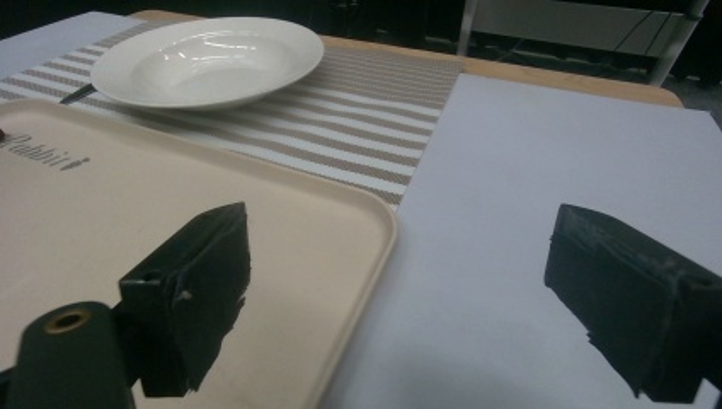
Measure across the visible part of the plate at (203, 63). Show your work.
True span ~ 20.6 cm
Opposite edges: (90, 75), (323, 54)
Span in the image = sqrt((323 - 90)**2 + (75 - 54)**2) = 234 px
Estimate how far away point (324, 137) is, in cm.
31.1
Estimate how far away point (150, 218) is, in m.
0.24
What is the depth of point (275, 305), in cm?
19.3
